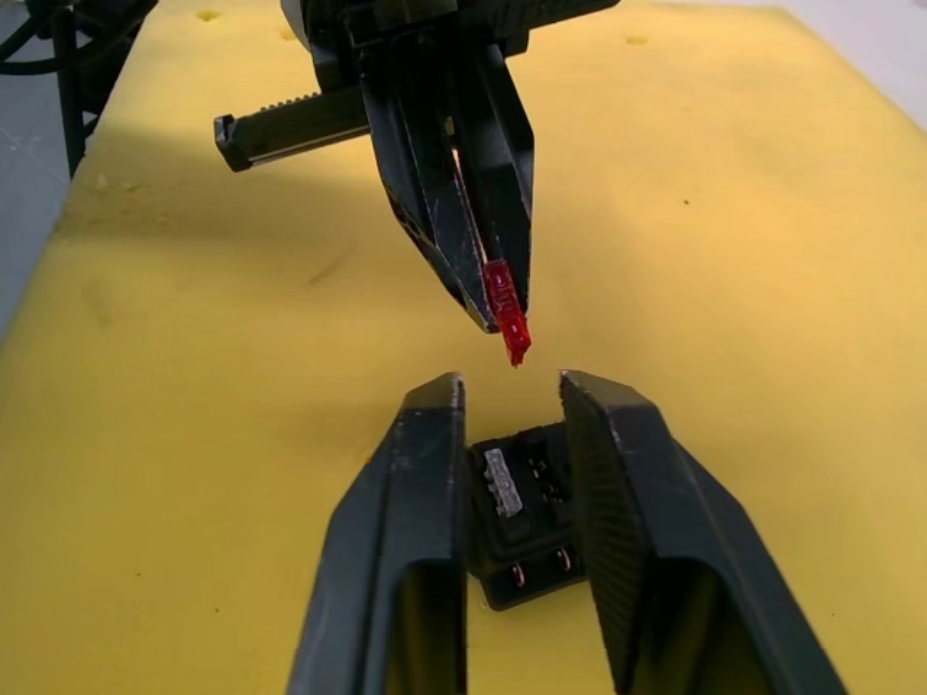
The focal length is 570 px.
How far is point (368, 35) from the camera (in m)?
0.140
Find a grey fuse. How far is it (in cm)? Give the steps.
Position in the image: (503, 481)
Edges: (488, 450), (513, 515)
Size in pixels = sqrt((513 - 488)^2 + (515 - 450)^2) = 70 px
True size ≈ 1.9 cm
Depth = focal length * true size / size in pixels = 570 * 1.9 / 70 = 15.5 cm
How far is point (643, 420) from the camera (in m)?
0.076
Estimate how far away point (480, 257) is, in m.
0.121
